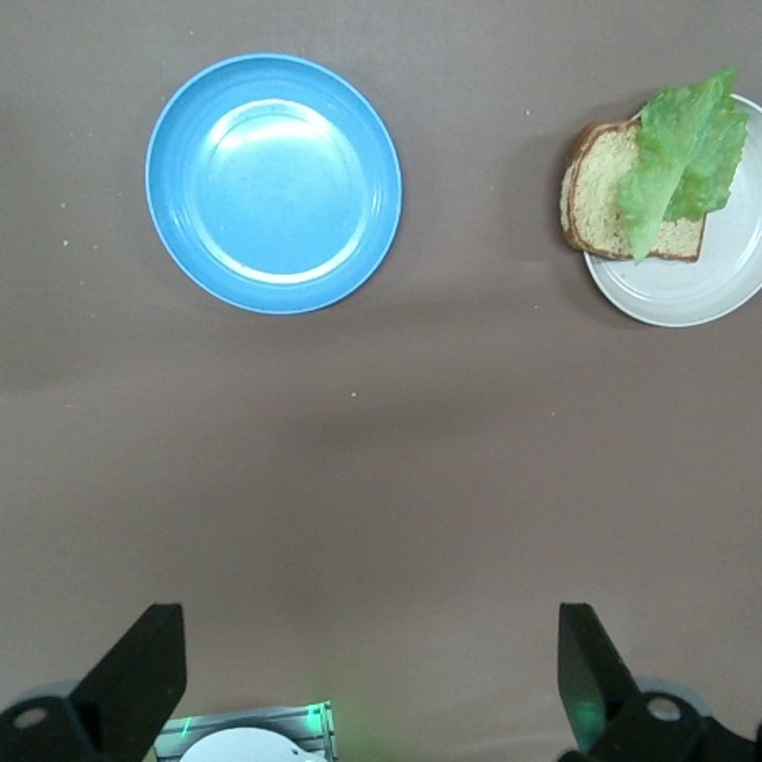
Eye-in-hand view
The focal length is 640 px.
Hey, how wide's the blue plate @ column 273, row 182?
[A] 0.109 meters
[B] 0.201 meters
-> [B]
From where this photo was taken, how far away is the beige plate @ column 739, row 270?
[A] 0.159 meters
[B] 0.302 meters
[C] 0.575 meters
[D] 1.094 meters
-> [C]
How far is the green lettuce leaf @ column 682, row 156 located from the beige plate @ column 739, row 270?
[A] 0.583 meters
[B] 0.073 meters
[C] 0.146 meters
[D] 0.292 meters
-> [C]
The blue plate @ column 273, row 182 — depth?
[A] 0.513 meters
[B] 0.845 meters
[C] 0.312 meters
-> [A]
